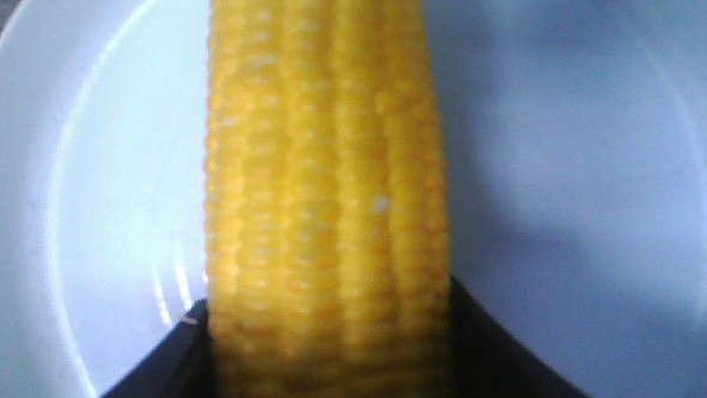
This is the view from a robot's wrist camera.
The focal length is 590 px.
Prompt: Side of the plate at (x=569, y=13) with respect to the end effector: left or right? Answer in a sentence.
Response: The side of the gripper that the plate at (x=569, y=13) is on is the right.

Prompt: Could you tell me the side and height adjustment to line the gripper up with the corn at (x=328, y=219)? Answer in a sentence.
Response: To face the corn at (x=328, y=219) head-on, the hand should translate 0.2 cm left and 3.2 cm up.

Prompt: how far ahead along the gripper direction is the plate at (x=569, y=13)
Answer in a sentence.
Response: Along the gripper's pointing direction, the plate at (x=569, y=13) lies ahead of the fingertips by 3.9 cm.

